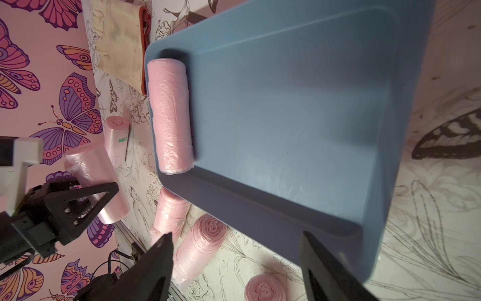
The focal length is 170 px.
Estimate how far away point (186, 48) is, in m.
0.210
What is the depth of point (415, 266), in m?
0.122
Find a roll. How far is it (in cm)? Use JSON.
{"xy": [167, 74], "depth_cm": 20.8}
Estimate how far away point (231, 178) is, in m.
0.221
